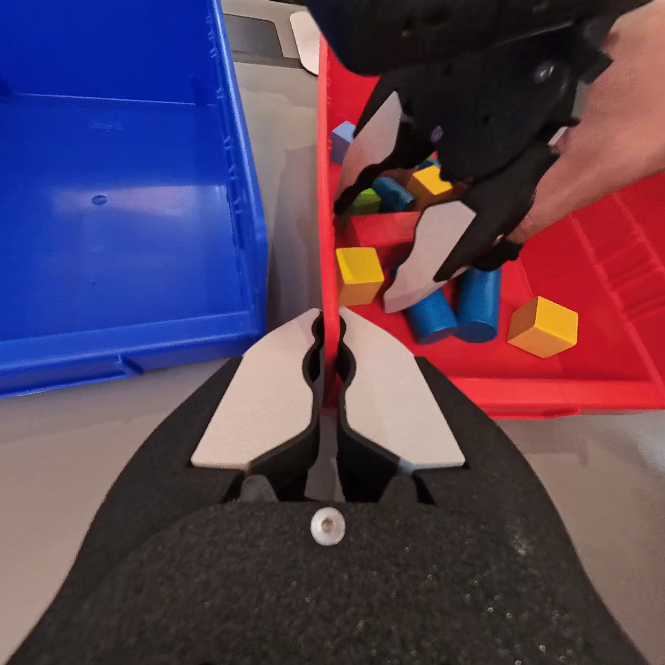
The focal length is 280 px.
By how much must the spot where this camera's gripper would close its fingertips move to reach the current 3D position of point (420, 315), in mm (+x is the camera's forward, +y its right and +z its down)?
(44, 60, -2)

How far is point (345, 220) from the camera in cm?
22.5

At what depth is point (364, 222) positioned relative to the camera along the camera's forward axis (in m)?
0.190

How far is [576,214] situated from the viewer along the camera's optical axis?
0.705 feet

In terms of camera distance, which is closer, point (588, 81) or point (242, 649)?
point (242, 649)

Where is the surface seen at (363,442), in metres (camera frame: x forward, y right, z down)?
(0.067, 0.008, 0.026)

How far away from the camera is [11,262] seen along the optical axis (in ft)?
0.589

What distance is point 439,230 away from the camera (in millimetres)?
145

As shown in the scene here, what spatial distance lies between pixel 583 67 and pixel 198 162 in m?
0.259

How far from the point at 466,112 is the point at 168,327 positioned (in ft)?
0.532

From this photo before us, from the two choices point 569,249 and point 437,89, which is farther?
point 569,249

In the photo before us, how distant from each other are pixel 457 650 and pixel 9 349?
173 mm

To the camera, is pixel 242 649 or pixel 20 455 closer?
pixel 242 649

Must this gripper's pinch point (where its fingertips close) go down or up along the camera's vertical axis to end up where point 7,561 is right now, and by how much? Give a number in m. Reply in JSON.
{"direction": "down", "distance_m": 0.112}

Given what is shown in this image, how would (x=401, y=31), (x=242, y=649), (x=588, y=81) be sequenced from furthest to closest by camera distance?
(x=588, y=81) > (x=401, y=31) > (x=242, y=649)

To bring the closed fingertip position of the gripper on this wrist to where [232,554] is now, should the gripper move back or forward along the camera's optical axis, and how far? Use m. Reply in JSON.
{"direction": "back", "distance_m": 0.098}

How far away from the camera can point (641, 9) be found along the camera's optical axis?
9.8 cm

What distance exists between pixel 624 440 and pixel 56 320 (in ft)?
1.291

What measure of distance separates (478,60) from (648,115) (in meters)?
0.072

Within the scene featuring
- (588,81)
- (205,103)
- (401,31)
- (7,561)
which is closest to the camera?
(401,31)

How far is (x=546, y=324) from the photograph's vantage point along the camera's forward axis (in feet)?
0.634

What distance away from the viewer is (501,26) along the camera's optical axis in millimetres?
70

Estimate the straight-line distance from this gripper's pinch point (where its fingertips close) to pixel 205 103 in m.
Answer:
0.286

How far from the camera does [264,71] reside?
0.328m

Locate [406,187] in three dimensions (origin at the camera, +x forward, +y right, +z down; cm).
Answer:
(22.8, 6.1, -11.9)

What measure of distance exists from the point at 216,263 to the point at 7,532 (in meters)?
0.176

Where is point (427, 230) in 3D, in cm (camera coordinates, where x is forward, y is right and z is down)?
(15.0, 5.1, -5.5)
